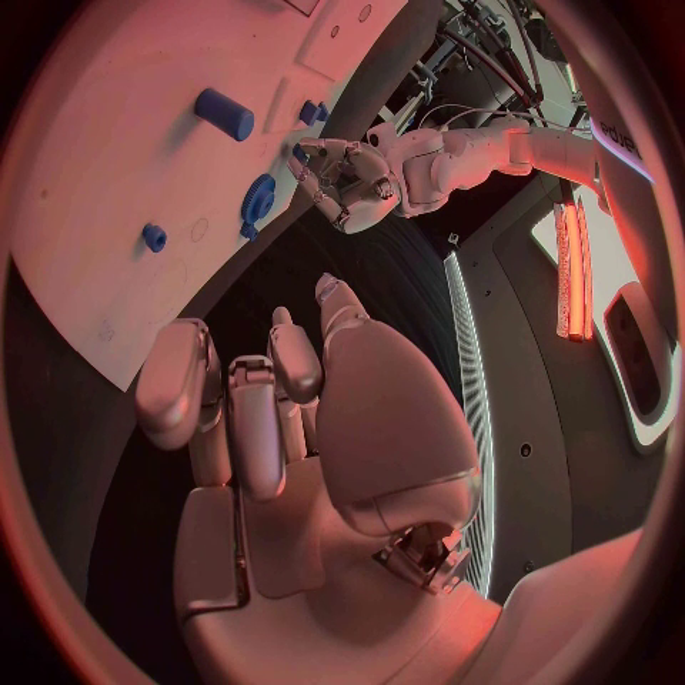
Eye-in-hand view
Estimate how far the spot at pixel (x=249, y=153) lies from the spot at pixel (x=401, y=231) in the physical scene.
Roughly 214 cm.
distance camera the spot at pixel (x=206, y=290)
Roughly 25 cm.
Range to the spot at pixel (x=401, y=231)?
Roughly 195 cm.
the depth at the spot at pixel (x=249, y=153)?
Roughly 15 cm.
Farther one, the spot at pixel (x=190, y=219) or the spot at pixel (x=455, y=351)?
The spot at pixel (x=455, y=351).
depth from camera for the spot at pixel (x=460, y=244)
Roughly 268 cm.
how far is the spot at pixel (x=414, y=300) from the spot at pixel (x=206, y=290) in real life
Roughly 162 cm.
